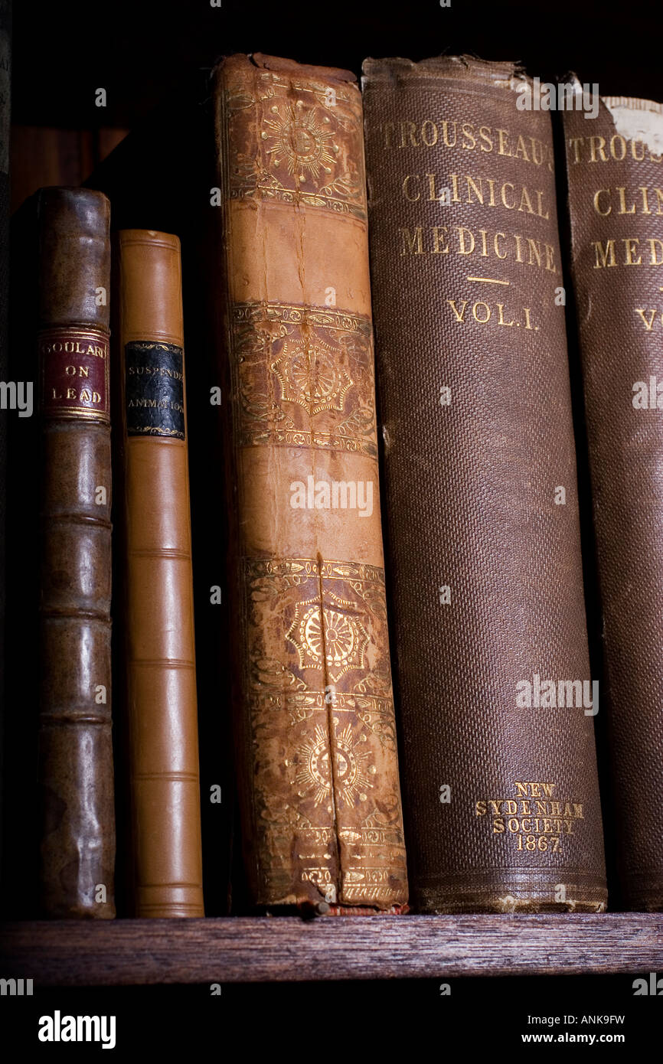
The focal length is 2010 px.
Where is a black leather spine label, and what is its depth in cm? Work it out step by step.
Location: (155, 390)
Edge pixels: (150, 341), (158, 435)
Span in the image = sqrt((158 - 150)^2 + (435 - 341)^2) = 94 px
True span ≈ 2.5 cm
Depth = focal length * true span / span in the image = 2010 * 2.5 / 94 = 53.5 cm
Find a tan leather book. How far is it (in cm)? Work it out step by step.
Location: (303, 495)
Edge pixels: (284, 60), (322, 910)
Span in the image = sqrt((322 - 284)^2 + (910 - 60)^2) = 851 px
True span ≈ 22.1 cm
Depth = focal length * true span / span in the image = 2010 * 22.1 / 851 = 52.2 cm
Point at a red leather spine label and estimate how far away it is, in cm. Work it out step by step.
Location: (74, 373)
Edge pixels: (68, 328), (81, 416)
Span in the image = sqrt((81 - 68)^2 + (416 - 328)^2) = 89 px
True span ≈ 2.3 cm
Depth = focal length * true span / span in the image = 2010 * 2.3 / 89 = 51.9 cm
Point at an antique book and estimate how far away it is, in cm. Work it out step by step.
Location: (478, 491)
Edge pixels: (446, 57), (510, 905)
Span in the image = sqrt((510 - 446)^2 + (905 - 57)^2) = 850 px
True span ≈ 23.2 cm
Depth = focal length * true span / span in the image = 2010 * 23.2 / 850 = 54.9 cm
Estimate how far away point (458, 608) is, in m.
0.536
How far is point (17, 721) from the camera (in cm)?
50.0
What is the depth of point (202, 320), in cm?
54.8
